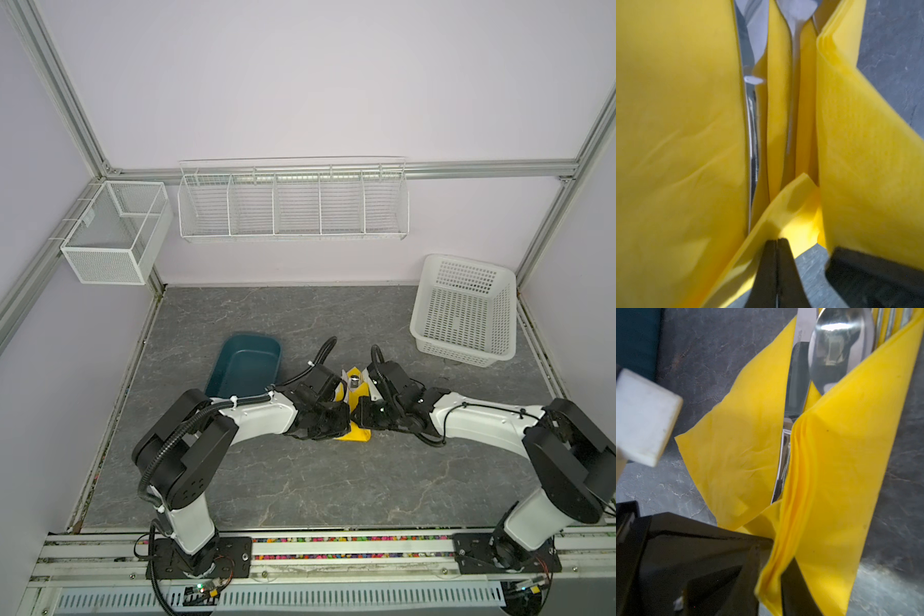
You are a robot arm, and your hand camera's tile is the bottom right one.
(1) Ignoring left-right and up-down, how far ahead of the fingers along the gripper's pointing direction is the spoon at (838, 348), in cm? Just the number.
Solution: 4.8
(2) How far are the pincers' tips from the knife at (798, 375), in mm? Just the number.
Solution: 105
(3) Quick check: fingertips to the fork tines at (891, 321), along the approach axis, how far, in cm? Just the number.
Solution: 4.4
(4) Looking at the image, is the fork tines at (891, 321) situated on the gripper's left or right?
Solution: right
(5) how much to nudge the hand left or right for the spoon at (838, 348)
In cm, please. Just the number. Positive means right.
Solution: 3.9
